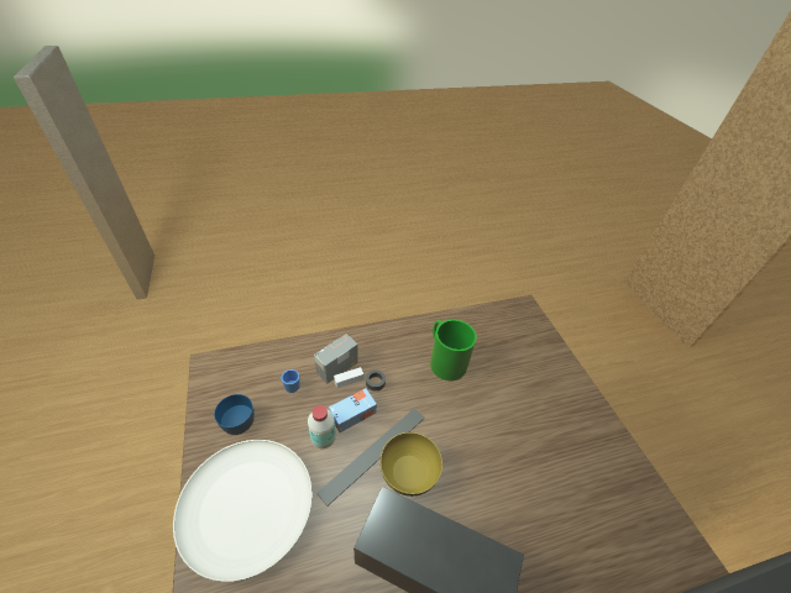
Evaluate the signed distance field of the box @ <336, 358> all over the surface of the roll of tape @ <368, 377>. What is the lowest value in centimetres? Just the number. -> 4.9
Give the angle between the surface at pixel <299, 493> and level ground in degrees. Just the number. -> 21
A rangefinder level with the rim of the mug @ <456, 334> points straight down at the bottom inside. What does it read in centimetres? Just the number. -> 12.0
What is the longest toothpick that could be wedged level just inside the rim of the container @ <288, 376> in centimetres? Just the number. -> 3.6
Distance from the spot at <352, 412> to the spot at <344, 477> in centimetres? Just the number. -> 13.2
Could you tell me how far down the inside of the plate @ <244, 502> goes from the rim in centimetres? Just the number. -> 2.4
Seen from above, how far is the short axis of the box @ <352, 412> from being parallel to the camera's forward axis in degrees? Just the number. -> 33
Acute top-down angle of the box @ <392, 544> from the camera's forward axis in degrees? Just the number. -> 69
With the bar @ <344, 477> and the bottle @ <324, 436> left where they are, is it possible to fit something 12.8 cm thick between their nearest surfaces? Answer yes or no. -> No.
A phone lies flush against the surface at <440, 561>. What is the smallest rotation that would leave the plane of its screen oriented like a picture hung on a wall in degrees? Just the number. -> 90
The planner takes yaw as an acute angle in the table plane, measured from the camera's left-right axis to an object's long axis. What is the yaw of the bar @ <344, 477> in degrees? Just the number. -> 44
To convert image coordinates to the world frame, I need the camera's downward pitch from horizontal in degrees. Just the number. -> 45
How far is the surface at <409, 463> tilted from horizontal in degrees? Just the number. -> 0
